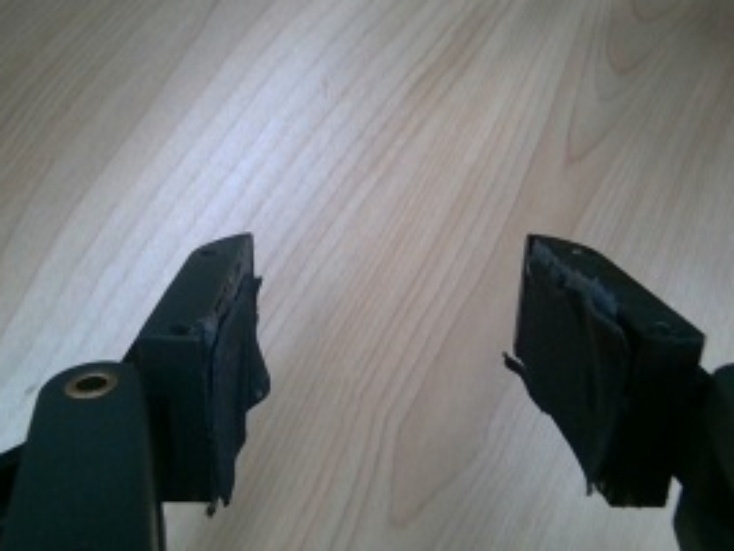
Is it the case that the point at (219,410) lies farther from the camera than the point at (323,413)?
no
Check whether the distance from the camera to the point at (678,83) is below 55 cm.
yes
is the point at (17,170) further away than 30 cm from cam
no
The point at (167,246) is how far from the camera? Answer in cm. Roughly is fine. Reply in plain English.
The camera is 16 cm from the point at (167,246).
